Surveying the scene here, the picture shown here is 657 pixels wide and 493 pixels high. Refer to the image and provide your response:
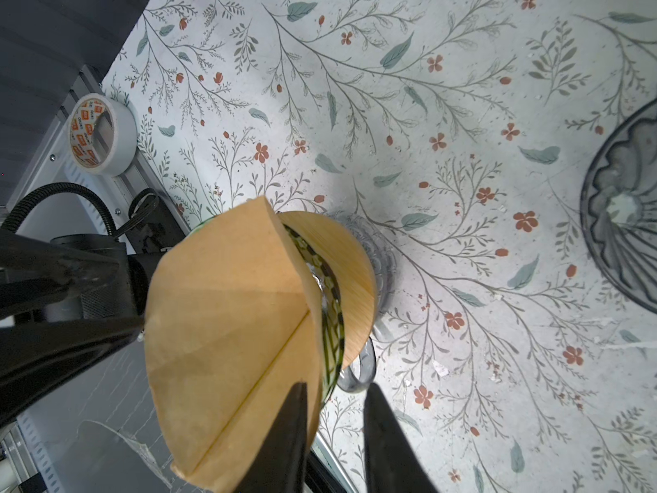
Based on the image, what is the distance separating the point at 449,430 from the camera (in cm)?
25.0

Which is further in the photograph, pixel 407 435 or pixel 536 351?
pixel 407 435

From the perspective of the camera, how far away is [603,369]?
0.680ft

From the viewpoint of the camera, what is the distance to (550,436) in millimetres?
223

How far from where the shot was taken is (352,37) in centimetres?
25.6

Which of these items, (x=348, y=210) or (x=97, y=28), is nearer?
(x=348, y=210)

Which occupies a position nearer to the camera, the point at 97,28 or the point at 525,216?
the point at 525,216

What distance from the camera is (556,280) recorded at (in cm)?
21.4

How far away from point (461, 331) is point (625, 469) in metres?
0.14

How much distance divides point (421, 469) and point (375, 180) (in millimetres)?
224

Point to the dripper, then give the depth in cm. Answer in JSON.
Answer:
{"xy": [354, 265], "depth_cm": 16.1}

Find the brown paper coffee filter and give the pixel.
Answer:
[229, 323]

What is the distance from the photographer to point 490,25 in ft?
0.71

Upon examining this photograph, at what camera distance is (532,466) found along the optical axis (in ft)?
0.75

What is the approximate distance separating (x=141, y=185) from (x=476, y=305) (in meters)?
0.41

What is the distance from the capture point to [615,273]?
0.14m

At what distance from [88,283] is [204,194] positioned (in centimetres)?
21.9

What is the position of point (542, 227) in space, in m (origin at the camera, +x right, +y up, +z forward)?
(0.171, 0.014, 0.215)

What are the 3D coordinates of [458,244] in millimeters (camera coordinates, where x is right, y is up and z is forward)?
(113, 2, 237)
